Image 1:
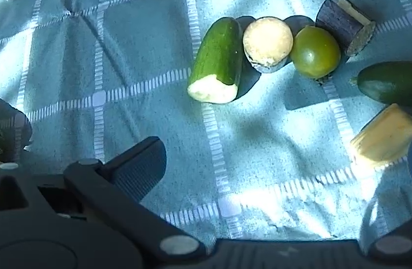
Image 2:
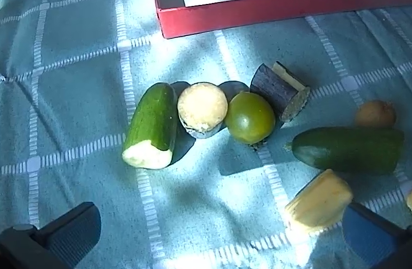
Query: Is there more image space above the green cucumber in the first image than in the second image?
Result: No.
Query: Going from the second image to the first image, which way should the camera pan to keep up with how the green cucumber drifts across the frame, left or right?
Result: Right.
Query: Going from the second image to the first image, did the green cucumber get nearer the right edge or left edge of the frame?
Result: Right edge.
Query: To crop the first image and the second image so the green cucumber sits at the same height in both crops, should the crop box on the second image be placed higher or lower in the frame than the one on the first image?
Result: Lower.
